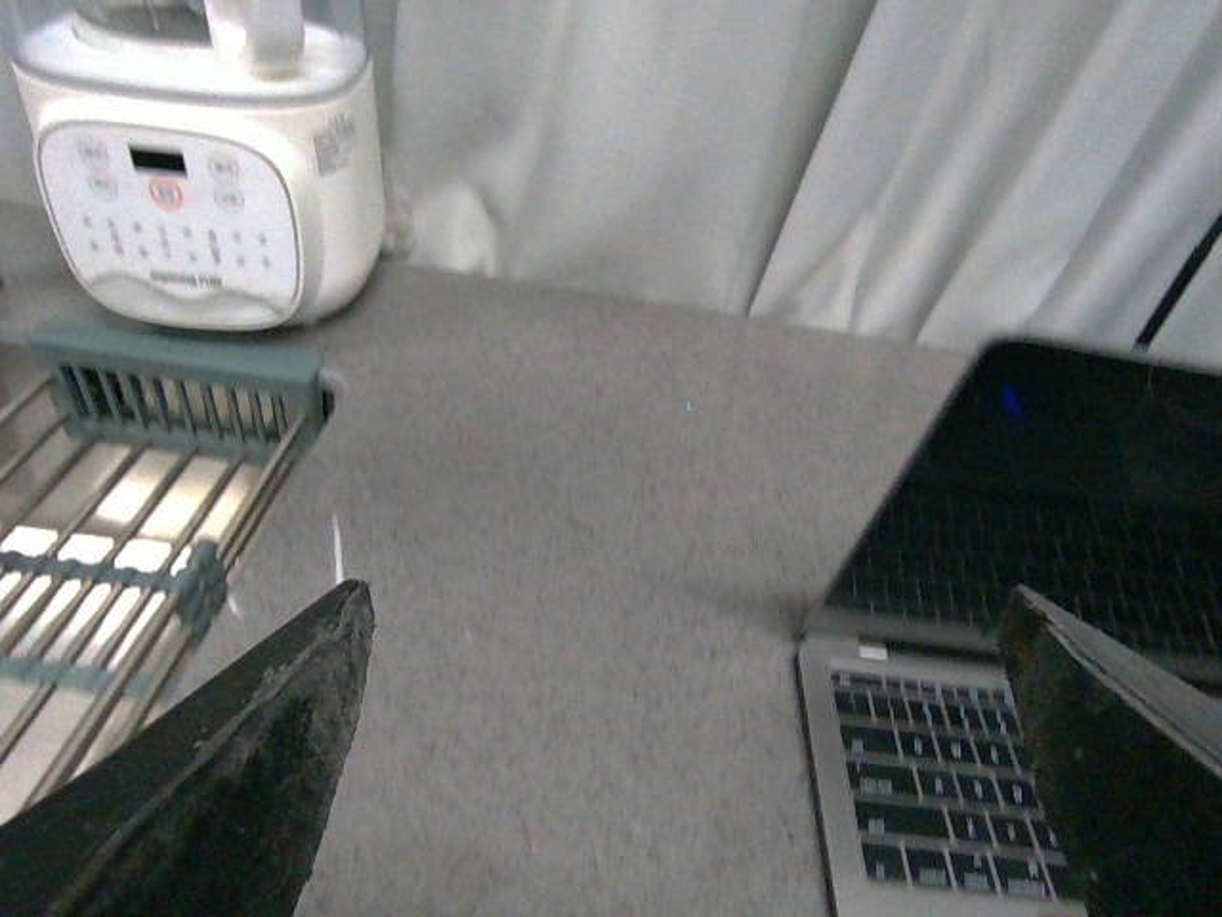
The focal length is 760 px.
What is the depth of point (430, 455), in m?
0.482
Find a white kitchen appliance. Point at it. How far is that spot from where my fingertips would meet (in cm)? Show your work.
Where the fingertips would meet: at (687, 608), depth ≈ 10.2 cm
White kitchen appliance: at (193, 165), depth ≈ 45.3 cm
Ahead = object depth − fingertip depth = 45.3 − 10.2 = 35.1 cm
Right of the fingertips ≈ -26.0 cm
Down from the fingertips ≈ -20.1 cm
Total distance = √(ahead² + right² + down²) = √(35.1² + (-26.0)² + (-20.1)²) = 48.1 cm
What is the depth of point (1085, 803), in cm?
8.3
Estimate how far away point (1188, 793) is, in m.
0.070
